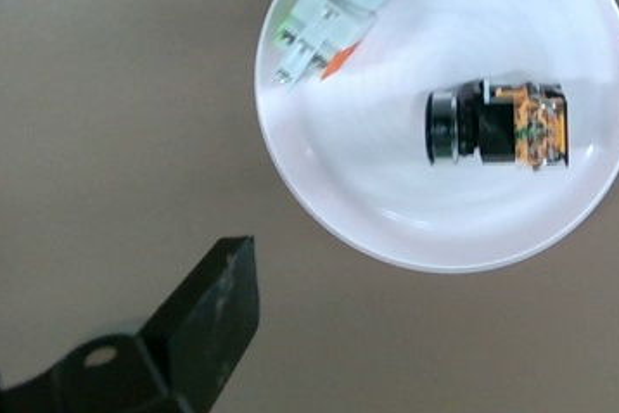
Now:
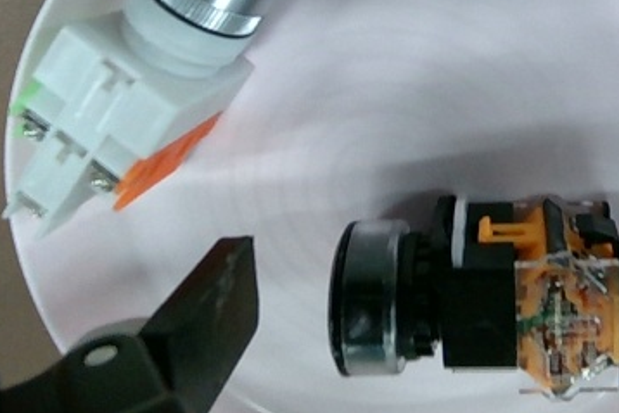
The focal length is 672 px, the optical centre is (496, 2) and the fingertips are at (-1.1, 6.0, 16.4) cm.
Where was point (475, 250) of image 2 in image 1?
[494, 98]
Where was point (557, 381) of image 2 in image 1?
[534, 161]
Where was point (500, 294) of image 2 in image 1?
[507, 117]
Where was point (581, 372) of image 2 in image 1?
[546, 157]
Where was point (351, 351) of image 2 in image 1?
[436, 150]
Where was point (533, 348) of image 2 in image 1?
[522, 144]
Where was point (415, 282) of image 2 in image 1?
[466, 115]
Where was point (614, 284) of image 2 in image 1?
[561, 112]
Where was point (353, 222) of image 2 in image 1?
[432, 92]
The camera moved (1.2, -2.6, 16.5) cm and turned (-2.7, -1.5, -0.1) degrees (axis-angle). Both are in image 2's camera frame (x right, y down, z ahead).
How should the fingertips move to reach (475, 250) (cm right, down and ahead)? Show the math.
Same point in image 1: (494, 98)
Lens distortion: small
With the camera's turn undone = (494, 98) rotated by (2.7, 1.5, 0.1) degrees = (511, 66)
Disparity in y = 66 - 250 = -184 px
Pixels from centre = 66 - 2 = 64 px
Depth = (focal length · move down - pixels from centre · move ahead) / disparity = (672 · (-2.6) - 64 · 16.5) / (-184) = (-1747.2 - 1056) / (-184) = -2803.2 / (-184) = 15.2 cm
Right of the camera = (x - centre x) · depth / focal length = (475 - 496) · 15.2 / 672 = -0.5 cm
Down from the camera = (y - centre y) · depth / focal length = (250 - 2) · 15.2 / 672 = 5.6 cm
From the fingertips = (right, down, depth) - fingertips = (-0.5, 5.6, 15.2) - (-1.1, 6.0, 16.4) = (0.6, -0.4, -1.2) cm
Between the fingers? yes
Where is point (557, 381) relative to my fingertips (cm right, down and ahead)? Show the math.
Same point in image 1: (534, 161)
Lens distortion: small
With the camera's turn undone = (534, 161) rotated by (2.7, 1.5, 0.1) degrees = (551, 128)
Disparity in y = 128 - 381 = -253 px
Pixels from centre = 128 - 2 = 126 px
Depth = (focal length · move down - pixels from centre · move ahead) / disparity = (672 · (-2.6) - 126 · 16.5) / (-253) = (-1747.2 - 2079) / (-253) = -3826.2 / (-253) = 15.1 cm
Right of the camera = (x - centre x) · depth / focal length = (557 - 496) · 15.1 / 672 = 1.4 cm
Down from the camera = (y - centre y) · depth / focal length = (381 - 2) · 15.1 / 672 = 8.5 cm
From the fingertips = (right, down, depth) - fingertips = (1.4, 8.5, 15.1) - (-1.1, 6.0, 16.4) = (2.5, 2.5, -1.3) cm
Between the fingers? no
